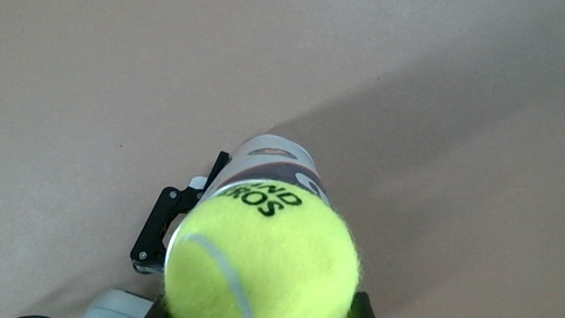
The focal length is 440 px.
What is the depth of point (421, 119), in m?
0.372
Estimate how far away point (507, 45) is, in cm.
36.6
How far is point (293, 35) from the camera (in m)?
0.362
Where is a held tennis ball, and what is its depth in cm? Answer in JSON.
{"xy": [262, 288], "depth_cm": 13.0}
